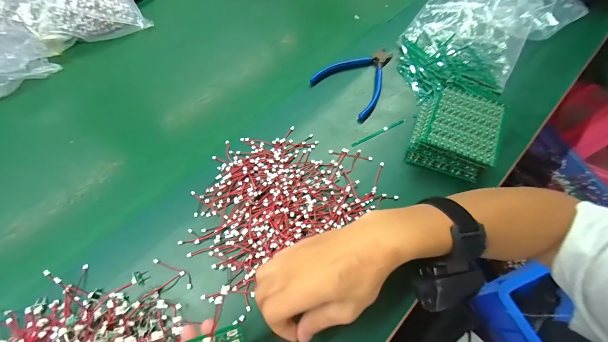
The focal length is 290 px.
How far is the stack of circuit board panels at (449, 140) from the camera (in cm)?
36.5
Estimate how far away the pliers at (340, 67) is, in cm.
44.2
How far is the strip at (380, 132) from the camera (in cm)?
39.7
